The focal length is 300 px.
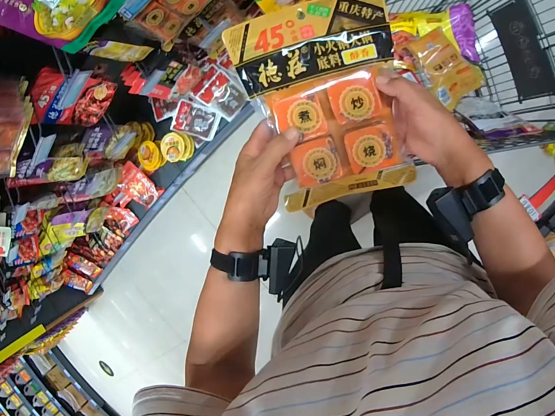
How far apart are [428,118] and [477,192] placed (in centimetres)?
10.0

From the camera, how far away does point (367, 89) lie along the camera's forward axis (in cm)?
30.7

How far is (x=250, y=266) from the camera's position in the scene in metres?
0.36

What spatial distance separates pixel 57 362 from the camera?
2.40m

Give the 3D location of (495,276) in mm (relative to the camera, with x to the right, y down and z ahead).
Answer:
(263, 90, 287)

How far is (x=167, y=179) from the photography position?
130.9 centimetres

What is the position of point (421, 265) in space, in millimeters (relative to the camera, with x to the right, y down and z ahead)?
(185, 77, 350)

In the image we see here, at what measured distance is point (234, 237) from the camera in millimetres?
352

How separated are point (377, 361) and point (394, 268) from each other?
0.17 meters

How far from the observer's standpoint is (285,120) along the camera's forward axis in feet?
1.12

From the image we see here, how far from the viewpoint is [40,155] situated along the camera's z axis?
474 mm

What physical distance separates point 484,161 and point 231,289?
0.34 m

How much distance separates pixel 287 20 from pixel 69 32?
1.169 feet

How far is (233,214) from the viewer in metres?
0.35

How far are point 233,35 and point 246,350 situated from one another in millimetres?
391

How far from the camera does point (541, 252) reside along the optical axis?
24.2cm

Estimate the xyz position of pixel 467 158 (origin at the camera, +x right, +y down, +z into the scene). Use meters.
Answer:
(0.207, -0.052, 0.275)
